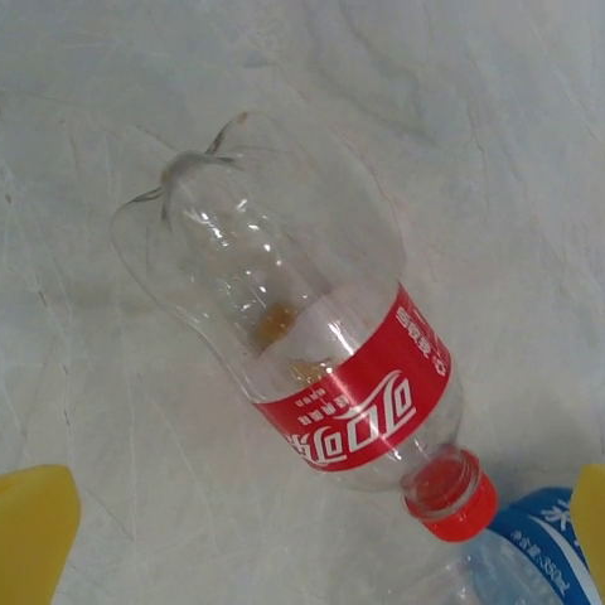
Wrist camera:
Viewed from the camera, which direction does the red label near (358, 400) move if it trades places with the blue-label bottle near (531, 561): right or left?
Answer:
right
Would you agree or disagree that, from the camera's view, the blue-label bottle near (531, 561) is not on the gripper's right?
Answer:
disagree
